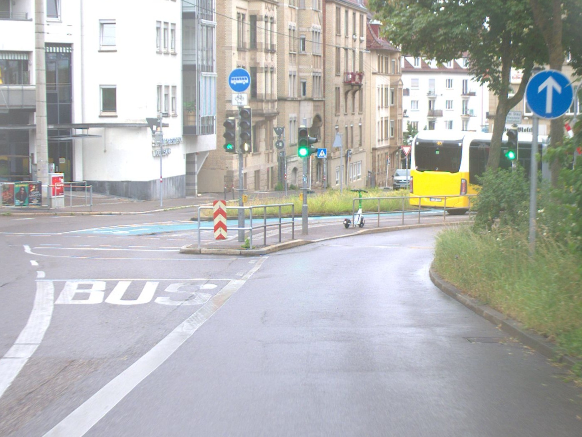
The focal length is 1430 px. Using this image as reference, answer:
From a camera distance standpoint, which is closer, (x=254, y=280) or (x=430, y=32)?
(x=254, y=280)

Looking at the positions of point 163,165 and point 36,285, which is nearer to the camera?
point 36,285

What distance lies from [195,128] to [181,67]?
3881mm

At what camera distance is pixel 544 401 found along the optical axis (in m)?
10.4

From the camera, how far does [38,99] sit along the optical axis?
2652 inches

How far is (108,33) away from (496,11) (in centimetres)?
4632

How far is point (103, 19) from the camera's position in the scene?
71.4 meters

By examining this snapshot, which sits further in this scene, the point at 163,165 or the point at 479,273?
the point at 163,165

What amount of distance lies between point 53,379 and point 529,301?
593 centimetres

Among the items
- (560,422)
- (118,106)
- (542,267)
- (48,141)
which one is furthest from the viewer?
(118,106)

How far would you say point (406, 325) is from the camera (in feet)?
53.8

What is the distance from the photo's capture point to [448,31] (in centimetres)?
2785

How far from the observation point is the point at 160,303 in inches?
747

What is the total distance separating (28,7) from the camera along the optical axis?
226 feet

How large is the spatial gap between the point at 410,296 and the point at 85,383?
9631 mm

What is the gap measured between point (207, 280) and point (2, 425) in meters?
13.7

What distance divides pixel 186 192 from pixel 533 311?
60.7m

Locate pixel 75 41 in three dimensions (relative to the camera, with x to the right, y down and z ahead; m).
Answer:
(-10.58, -8.64, 70.44)

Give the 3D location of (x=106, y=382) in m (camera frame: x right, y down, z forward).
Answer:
(-1.48, 1.30, 11.48)

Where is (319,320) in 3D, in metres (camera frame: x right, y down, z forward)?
(0.33, 1.18, 16.78)

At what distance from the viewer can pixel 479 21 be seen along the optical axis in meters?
27.3

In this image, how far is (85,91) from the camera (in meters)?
71.1

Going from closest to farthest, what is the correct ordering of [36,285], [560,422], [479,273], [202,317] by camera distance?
[560,422] < [202,317] < [479,273] < [36,285]
